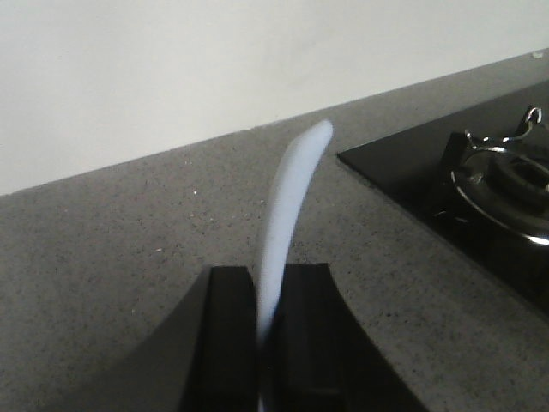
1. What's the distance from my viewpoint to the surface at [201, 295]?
~9.8 centimetres
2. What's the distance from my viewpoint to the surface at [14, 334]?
~32.3 centimetres
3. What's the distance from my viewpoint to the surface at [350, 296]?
~37.9 centimetres
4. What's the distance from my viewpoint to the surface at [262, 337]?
~8.7 centimetres
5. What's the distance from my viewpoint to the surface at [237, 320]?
~9.1 centimetres
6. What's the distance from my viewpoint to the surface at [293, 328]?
~8.5 centimetres
